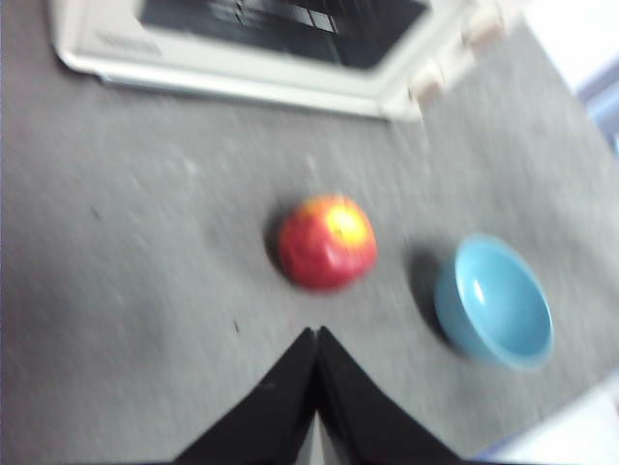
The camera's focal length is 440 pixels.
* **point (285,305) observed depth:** 35.1 centimetres
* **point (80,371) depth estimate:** 25.8 centimetres
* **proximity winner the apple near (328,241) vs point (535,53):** The apple near (328,241)
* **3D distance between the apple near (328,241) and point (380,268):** 12.1 centimetres
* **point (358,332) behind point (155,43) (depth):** 5.3 centimetres
